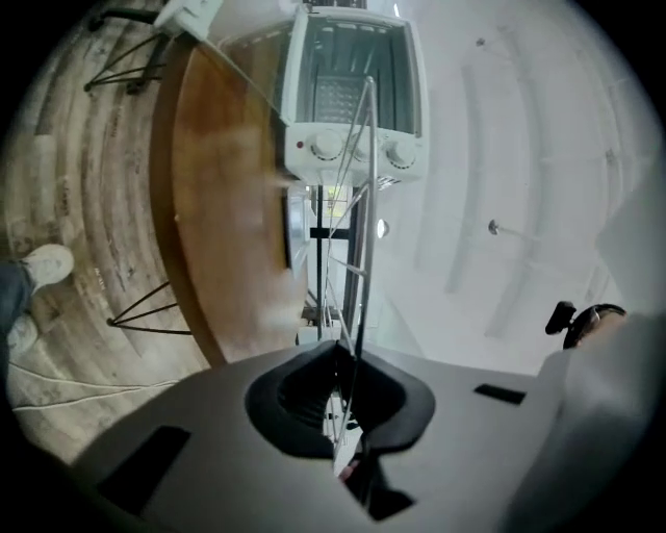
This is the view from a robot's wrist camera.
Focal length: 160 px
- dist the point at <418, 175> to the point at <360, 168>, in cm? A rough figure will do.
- Looks like 11cm.
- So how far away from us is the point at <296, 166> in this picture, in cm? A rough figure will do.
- The point at <296, 166> sits about 24cm away.
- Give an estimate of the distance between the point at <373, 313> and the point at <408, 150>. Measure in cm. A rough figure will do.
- They're about 435cm apart.
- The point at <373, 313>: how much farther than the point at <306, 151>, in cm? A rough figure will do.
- It's 394cm deeper.
